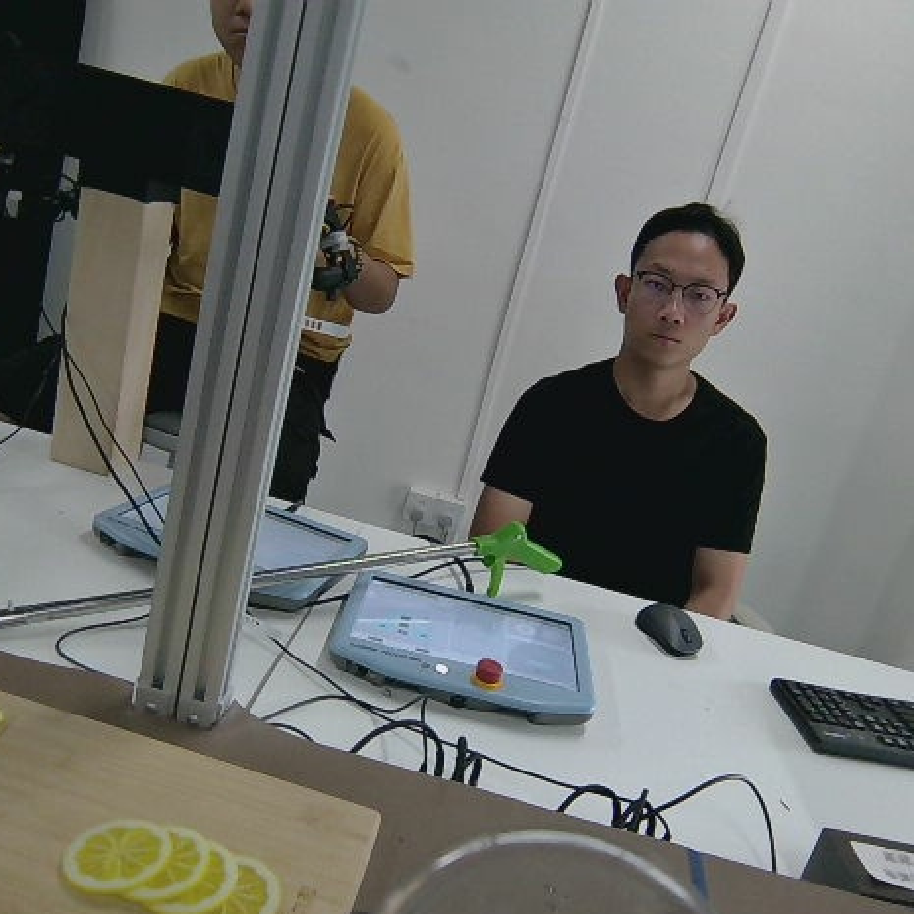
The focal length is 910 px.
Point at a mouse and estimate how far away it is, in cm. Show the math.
Pixel: (659, 620)
Opposite edges: (648, 606), (695, 653)
Size in pixels = sqrt((695 - 648)^2 + (653 - 606)^2) = 66 px
Physical size: about 9.3 cm
Depth = focal length * physical size / size in pixels = 910 * 9.3 / 66 = 128.2 cm
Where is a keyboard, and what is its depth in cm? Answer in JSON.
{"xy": [895, 732], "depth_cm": 112.3}
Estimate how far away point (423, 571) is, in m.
1.230
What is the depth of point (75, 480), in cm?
127.8
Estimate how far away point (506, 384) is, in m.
2.536
